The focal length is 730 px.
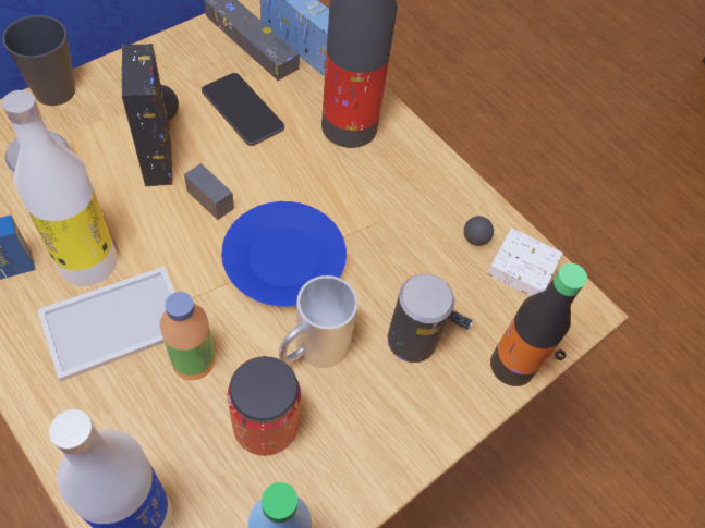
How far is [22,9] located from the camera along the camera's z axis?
3.906ft

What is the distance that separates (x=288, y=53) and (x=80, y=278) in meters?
0.48

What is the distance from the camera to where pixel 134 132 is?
94.3 cm

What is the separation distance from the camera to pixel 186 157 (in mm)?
1075

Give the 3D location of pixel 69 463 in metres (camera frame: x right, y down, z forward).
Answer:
(-0.234, 0.165, 0.606)

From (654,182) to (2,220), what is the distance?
6.310 feet

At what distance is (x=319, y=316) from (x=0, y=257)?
0.40 meters

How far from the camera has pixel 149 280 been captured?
37.81 inches

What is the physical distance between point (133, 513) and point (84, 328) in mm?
318

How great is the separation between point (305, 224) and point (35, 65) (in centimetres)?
44.0

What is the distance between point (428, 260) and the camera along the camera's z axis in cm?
101.8

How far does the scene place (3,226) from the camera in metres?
0.89

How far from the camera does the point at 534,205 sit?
2.15 m

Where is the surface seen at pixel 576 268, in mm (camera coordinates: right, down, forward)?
(234, 4, 753)

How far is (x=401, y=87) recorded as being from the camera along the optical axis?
2356mm

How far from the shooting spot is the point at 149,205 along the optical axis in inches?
40.38

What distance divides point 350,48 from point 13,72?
0.67 metres

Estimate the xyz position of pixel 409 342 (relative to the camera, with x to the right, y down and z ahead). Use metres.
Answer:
(0.069, 0.095, 0.885)
